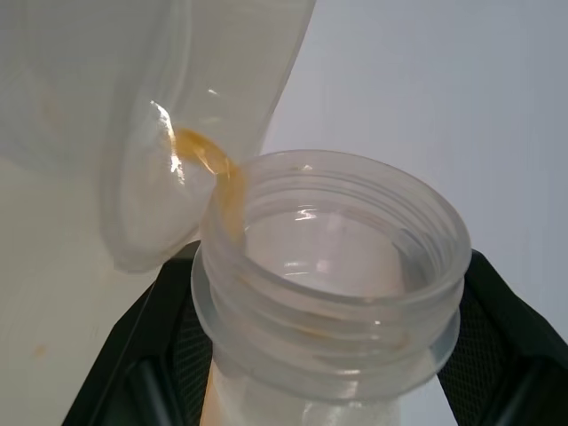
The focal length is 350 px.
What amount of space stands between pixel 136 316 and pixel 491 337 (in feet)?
0.22

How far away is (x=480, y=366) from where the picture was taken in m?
0.07

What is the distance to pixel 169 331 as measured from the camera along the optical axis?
61mm

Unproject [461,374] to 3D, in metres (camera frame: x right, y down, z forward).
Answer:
(0.039, 0.034, 0.073)

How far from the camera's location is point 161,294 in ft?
0.22

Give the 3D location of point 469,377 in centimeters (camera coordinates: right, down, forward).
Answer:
(3.9, 3.4, 7.1)

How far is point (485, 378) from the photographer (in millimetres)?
67

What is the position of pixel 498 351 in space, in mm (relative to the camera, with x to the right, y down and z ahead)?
(41, 26, 64)

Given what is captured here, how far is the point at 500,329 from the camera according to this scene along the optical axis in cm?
6.4

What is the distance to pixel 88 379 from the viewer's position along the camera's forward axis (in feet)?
0.20

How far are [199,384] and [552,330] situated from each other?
7.0 centimetres

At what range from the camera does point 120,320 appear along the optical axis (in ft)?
0.21

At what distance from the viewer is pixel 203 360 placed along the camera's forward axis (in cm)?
7.2

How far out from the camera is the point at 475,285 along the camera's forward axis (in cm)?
7.3
